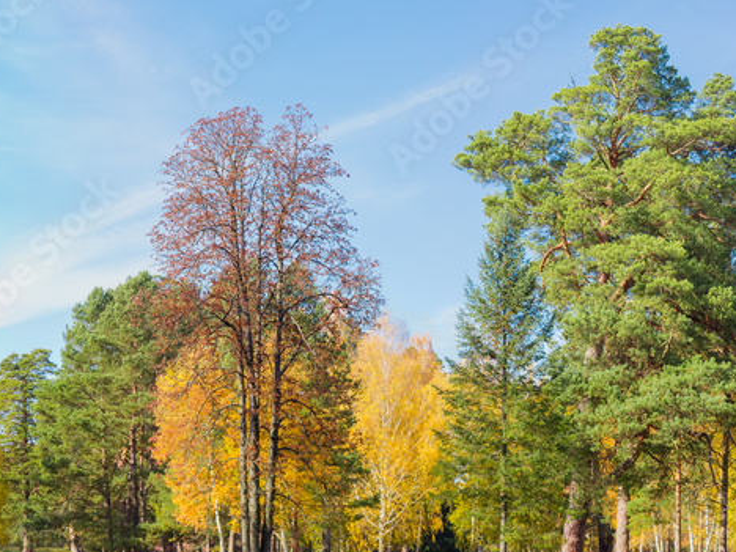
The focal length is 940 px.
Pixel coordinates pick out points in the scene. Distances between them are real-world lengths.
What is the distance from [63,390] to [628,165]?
3480 centimetres

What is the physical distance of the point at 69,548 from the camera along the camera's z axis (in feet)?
194

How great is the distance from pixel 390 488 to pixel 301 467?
12067 millimetres

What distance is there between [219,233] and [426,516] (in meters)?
33.9

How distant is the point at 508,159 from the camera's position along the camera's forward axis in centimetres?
4131

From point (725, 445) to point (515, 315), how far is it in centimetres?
1131

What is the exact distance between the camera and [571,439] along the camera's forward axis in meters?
35.6

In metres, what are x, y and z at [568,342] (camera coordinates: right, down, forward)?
(8.20, 2.72, 38.50)

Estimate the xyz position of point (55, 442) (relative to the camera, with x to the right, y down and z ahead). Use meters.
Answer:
(-18.37, 9.83, 55.26)

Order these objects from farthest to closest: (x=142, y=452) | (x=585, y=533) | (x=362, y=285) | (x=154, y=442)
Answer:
1. (x=142, y=452)
2. (x=154, y=442)
3. (x=585, y=533)
4. (x=362, y=285)

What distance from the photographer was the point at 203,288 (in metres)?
32.2

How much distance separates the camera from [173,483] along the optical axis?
156 feet

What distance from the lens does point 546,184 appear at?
4058cm

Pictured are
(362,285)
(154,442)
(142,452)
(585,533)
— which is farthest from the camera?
(142,452)

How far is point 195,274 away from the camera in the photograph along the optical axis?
32072 millimetres

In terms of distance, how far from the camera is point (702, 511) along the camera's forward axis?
2256 inches

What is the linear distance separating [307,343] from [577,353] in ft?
41.2

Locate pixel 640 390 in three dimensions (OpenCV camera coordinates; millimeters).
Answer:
(10255, 4327, 35276)

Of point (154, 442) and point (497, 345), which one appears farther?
point (154, 442)

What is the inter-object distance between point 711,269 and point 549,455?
1015 centimetres

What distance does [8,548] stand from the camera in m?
75.8

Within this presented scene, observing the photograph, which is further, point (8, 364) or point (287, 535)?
point (8, 364)
